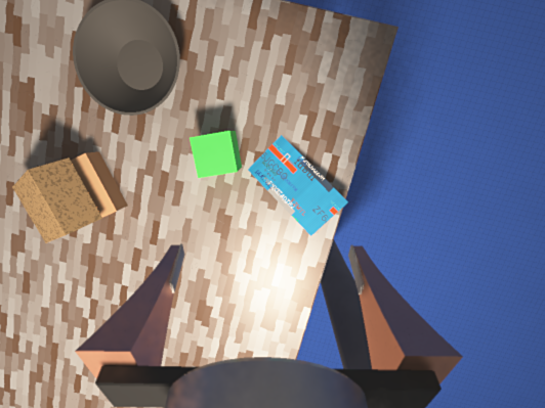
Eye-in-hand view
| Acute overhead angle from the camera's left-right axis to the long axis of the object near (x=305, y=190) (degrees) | 45 |
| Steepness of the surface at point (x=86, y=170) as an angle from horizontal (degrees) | 1 |
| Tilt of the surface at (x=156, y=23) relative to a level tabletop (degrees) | 52 |
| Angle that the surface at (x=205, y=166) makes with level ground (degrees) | 0 |
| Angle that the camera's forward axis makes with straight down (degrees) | 13 |
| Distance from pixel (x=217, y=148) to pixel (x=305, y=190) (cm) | 12 |
